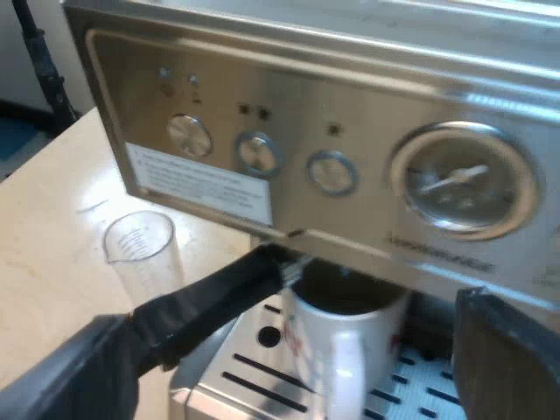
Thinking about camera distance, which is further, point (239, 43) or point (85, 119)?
point (85, 119)

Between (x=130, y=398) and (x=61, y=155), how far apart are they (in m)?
0.614

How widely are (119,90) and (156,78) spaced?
0.072 feet

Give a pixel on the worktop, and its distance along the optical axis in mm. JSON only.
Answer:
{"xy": [52, 219], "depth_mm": 575}

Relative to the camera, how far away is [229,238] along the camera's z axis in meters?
0.543

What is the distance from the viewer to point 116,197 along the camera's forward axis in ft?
1.951

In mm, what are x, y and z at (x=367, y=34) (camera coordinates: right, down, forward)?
(23, -53, 154)

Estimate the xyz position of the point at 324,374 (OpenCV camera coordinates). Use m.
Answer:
(0.023, 0.098, 0.338)

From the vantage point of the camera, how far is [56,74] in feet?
3.468

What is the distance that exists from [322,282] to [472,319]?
0.217 m

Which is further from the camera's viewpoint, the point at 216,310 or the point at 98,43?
the point at 216,310

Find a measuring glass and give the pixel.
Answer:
[140, 245]

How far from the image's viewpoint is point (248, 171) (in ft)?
0.685

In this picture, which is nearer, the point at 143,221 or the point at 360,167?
the point at 360,167

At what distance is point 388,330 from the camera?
1.027ft

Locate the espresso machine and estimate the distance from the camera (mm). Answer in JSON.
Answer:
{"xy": [350, 105], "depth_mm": 169}

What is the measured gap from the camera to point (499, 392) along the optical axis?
9.2 centimetres

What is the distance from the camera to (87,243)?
1.796 feet

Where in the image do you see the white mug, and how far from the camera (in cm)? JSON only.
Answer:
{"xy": [341, 341], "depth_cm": 29.6}

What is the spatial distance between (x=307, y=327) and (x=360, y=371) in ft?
0.135

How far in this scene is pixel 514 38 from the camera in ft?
0.492
